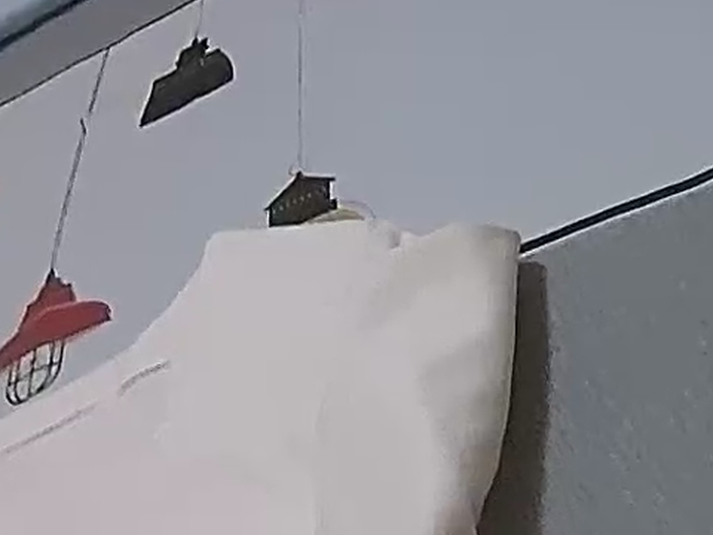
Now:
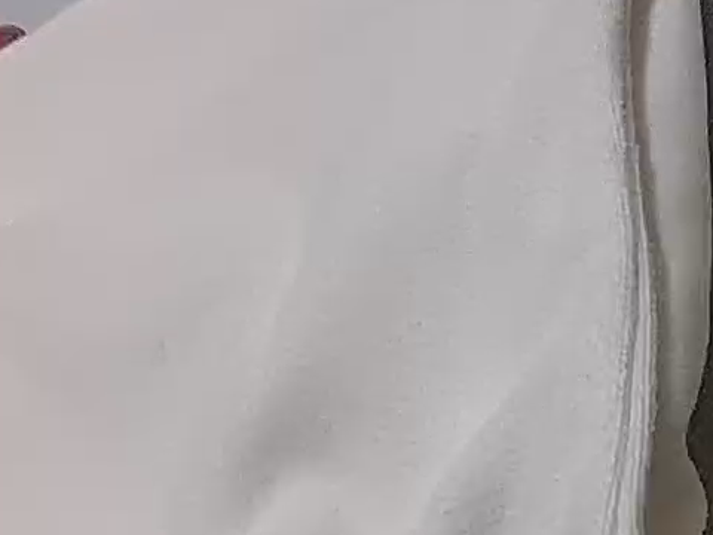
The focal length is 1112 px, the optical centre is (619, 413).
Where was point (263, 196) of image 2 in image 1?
[254, 427]
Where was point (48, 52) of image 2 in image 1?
[127, 326]
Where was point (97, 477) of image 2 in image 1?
out of view
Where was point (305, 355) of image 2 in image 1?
[267, 516]
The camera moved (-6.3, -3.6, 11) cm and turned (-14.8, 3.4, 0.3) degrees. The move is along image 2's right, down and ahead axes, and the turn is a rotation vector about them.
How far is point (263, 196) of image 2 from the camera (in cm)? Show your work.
Match in image 1: (254, 427)
Lens distortion: too large to triangulate
Estimated depth: about 19.1 cm
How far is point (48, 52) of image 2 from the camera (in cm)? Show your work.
Match in image 1: (127, 326)
Lens distortion: too large to triangulate
Estimated depth: about 23.6 cm
